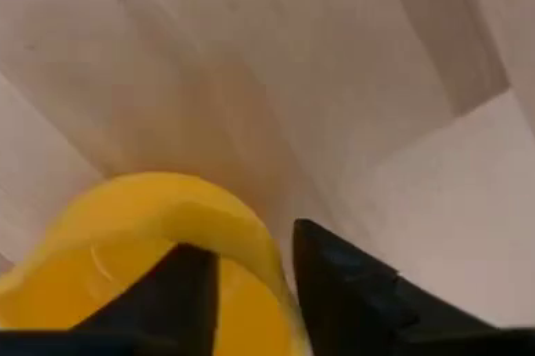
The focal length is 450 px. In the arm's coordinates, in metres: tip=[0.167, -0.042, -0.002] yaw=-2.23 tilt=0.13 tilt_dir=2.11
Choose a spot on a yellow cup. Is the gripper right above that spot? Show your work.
Yellow cup: at (146, 211)
Where the gripper would land: (260, 219)
Offset right in the image ~ -0.027 m
Offset up in the image ~ 0.010 m
Image right, in the arm's axes = (cos(yaw), sin(yaw)) = (cos(-2.23), sin(-2.23)) = (-0.612, -0.790)
Image up, in the arm's axes = (-sin(yaw), cos(yaw)) = (0.790, -0.612)
Move = offset right * image right + offset up * image up = -0.027 * (-0.612, -0.790) + 0.010 * (0.790, -0.612) = (0.024, 0.015) m
Goal = tip + move = (0.167, -0.042) + (0.024, 0.015) = (0.191, -0.027) m
Distance to move = sqrt(0.024**2 + 0.015**2) = 0.028 m
Lined up (within 0.02 m)? 0.028 >= 0.02, so no
